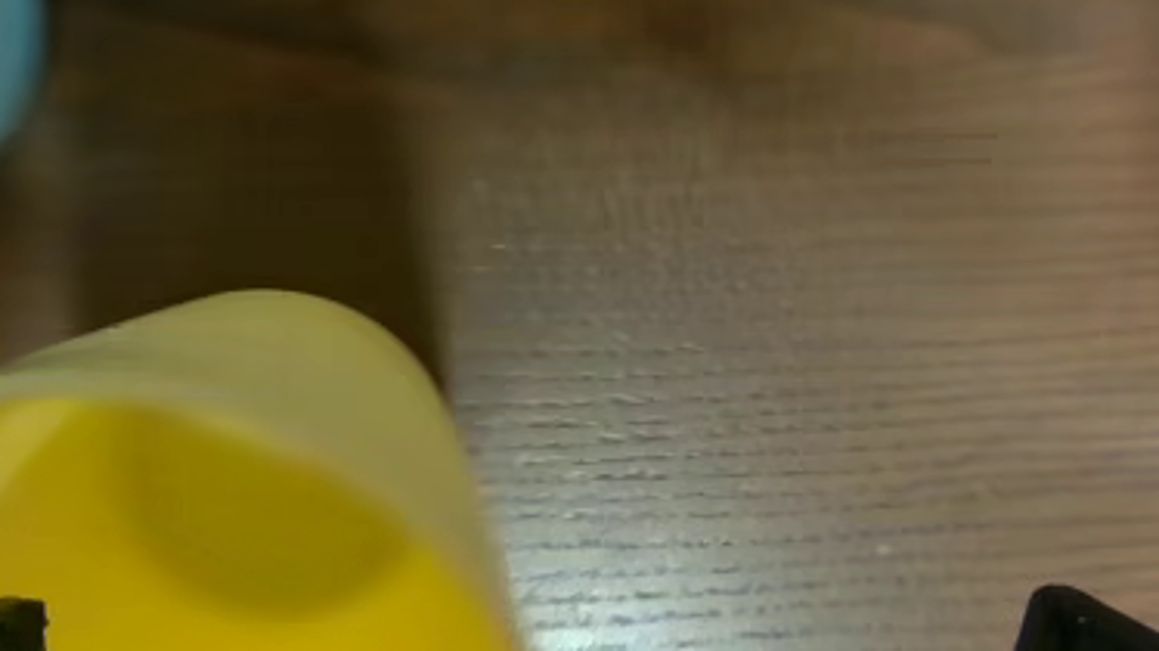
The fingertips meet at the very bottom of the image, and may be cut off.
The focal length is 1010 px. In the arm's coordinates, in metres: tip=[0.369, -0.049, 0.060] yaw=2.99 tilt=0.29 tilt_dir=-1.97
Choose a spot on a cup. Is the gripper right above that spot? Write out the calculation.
Cup: pixel (190, 478)
Going straight down, the gripper lands at: (501, 646)
Offset right in the picture ≈ -0.045 m
Offset up in the picture ≈ -0.009 m (measured in the arm's xy plane; from this camera angle, the point appears above the landing spot)
Picture right, in the arm's axes = (cos(yaw), sin(yaw)) = (cos(2.99), sin(2.99)) = (-0.989, 0.151)
Picture up, in the arm's axes = (-sin(yaw), cos(yaw)) = (-0.151, -0.989)
Move = offset right × picture right + offset up × picture up = -0.045 × (-0.989, 0.151) + (-0.009) × (-0.151, -0.989) = (0.046, 0.002) m
Goal = tip + move = (0.369, -0.049) + (0.046, 0.002) = (0.415, -0.047) m
Distance to move = √(0.046² + 0.002²) = 0.046 m
Lined up (within 0.02 m)? 0.046 ≥ 0.02, so no
